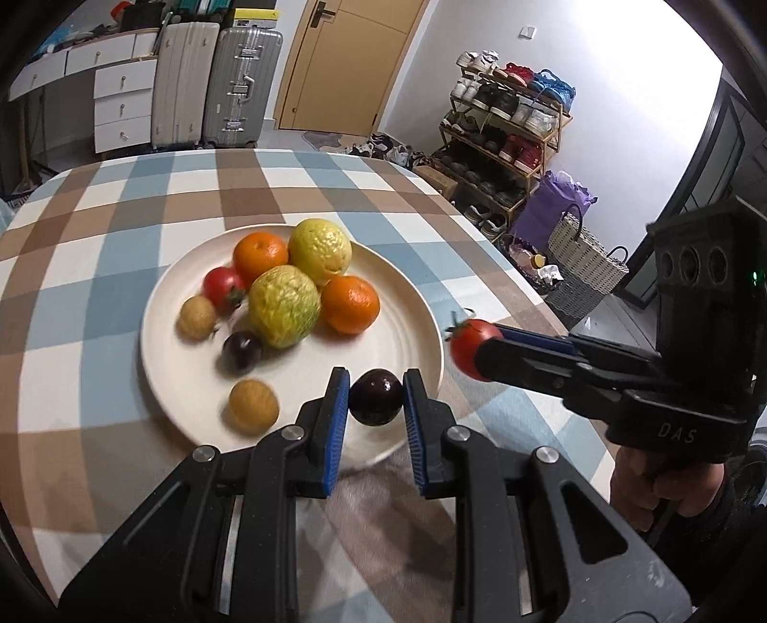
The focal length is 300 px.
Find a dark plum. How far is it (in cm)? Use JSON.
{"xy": [375, 396], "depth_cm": 11.6}
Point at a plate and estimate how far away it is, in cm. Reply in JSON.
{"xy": [412, 316], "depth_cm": 23.1}
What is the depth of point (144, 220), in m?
0.224
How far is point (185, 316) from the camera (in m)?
0.154
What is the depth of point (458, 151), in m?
1.637
